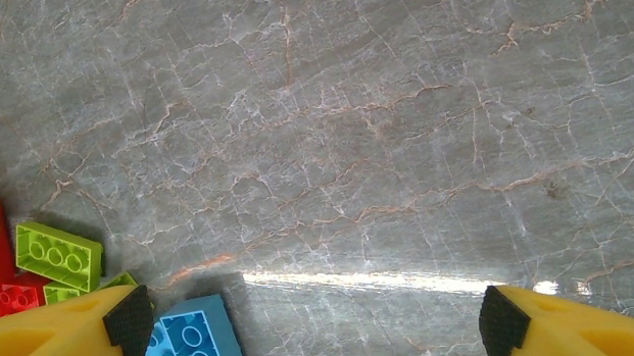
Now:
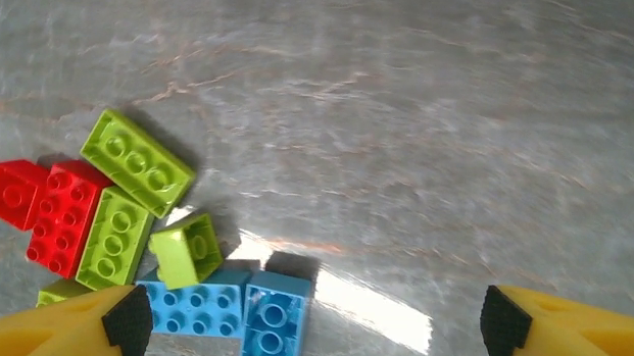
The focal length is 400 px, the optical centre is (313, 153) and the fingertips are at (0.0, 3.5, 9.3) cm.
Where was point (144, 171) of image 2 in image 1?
[63, 259]
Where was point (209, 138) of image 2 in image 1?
[100, 210]
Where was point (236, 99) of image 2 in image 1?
[102, 171]
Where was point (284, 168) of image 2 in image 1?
[159, 208]
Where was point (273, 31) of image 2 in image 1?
[99, 105]
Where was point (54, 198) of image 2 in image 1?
[10, 310]
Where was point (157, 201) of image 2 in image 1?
[83, 279]
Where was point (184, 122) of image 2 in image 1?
[79, 206]
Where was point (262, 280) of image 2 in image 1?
[174, 309]
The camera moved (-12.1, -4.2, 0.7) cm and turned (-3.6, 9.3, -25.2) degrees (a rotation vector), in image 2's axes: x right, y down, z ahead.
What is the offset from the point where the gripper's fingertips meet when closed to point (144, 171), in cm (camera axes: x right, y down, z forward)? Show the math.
Match in image 1: (63, 259)
Lens distortion: small
Without the rotation = (63, 259) rotated by (3.6, -9.3, 25.2) degrees = (-55, 100)
Disparity in x = -55 - 144 = -199 px
Pixels from centre = -55 - 313 = -368 px
Depth = (focal length · move right - pixels from centre · move ahead) / disparity = (400 · (-12.1) - (-368) · 0.7) / (-199) = (-4840 - (-257.6)) / (-199) = -4582.4 / (-199) = 23.0 cm
Right of the camera = (x - centre x) · depth / focal length = (144 - 313) · 23.0 / 400 = -9.7 cm
Down from the camera = (y - centre y) · depth / focal length = (171 - 153) · 23.0 / 400 = 1.0 cm
From the fingertips = (right, down, depth) - fingertips = (-9.7, 1.0, 23.0) - (0.0, 3.5, 9.3) = (-9.7, -2.5, 13.7) cm
If I closed now, would that point be between the fingertips? no
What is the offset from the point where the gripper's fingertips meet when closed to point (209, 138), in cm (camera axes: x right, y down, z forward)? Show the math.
Match in image 1: (100, 210)
Lens distortion: small
Without the rotation = (100, 210) rotated by (3.6, -9.3, 25.2) degrees = (11, 69)
Disparity in x = 11 - 209 = -198 px
Pixels from centre = 11 - 313 = -302 px
Depth = (focal length · move right - pixels from centre · move ahead) / disparity = (400 · (-12.1) - (-302) · 0.7) / (-198) = (-4840 - (-211.4)) / (-198) = -4628.6 / (-198) = 23.4 cm
Right of the camera = (x - centre x) · depth / focal length = (209 - 313) · 23.4 / 400 = -6.1 cm
Down from the camera = (y - centre y) · depth / focal length = (138 - 153) · 23.4 / 400 = -0.9 cm
From the fingertips = (right, down, depth) - fingertips = (-6.1, -0.9, 23.4) - (0.0, 3.5, 9.3) = (-6.1, -4.4, 14.1) cm
If I closed now, would that point be between the fingertips? no
